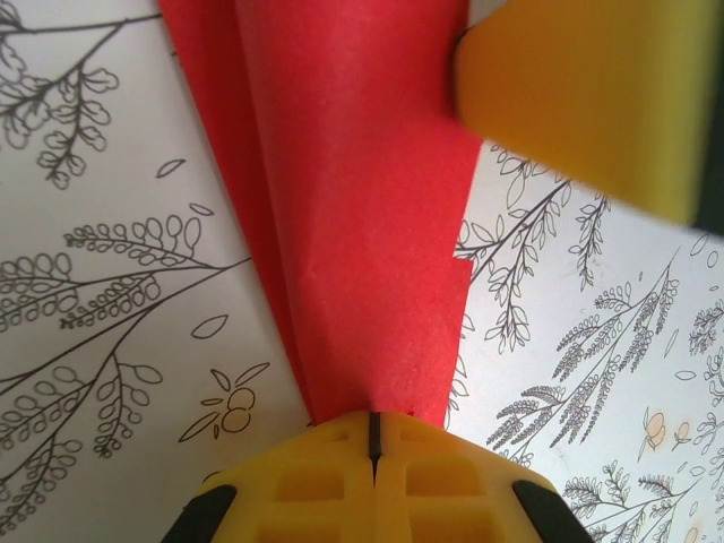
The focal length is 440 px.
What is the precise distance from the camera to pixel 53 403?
6.8cm

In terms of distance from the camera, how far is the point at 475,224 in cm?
10.1

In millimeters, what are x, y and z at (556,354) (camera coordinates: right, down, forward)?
(52, 23, 121)

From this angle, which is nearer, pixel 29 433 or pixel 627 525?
pixel 29 433

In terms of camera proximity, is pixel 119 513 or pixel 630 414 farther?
pixel 630 414

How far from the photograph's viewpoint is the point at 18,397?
0.066 metres

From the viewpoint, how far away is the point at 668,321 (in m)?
0.145

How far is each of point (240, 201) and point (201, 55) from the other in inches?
0.91

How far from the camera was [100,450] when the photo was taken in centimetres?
7.2

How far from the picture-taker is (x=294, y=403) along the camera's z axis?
0.087 metres

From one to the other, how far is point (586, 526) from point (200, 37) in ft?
0.562

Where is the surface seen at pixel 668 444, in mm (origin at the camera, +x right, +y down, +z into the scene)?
(110, 62, 158)

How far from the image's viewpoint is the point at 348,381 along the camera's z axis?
0.287 feet

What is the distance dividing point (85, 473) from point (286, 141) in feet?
0.208

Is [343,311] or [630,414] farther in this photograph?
[630,414]

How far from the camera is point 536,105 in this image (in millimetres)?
61

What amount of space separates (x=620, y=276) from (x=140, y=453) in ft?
0.425

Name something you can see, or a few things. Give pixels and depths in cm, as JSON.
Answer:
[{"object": "paper", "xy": [350, 204], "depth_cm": 7.8}]
